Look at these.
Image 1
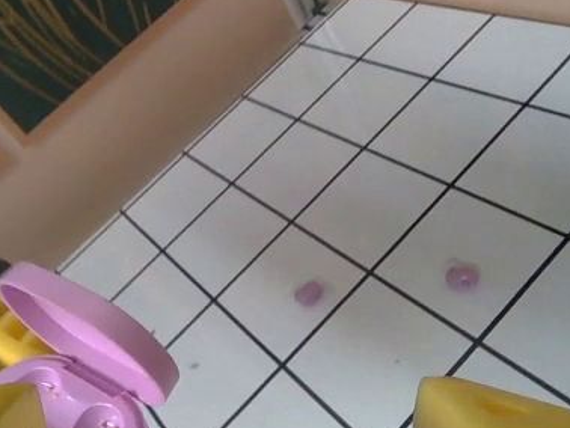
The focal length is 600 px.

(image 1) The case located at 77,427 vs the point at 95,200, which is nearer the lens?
case located at 77,427

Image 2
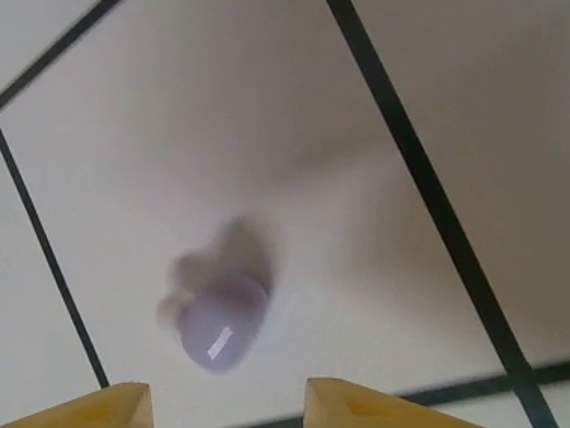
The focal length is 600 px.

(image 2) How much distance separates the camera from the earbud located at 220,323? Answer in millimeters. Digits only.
117

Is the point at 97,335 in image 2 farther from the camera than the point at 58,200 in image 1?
no

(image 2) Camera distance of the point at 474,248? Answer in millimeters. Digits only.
103

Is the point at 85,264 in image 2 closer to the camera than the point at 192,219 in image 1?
yes

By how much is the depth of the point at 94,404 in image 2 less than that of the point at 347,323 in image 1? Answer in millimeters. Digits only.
383

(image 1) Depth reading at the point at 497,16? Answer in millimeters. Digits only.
613

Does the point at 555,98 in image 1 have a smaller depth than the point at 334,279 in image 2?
no

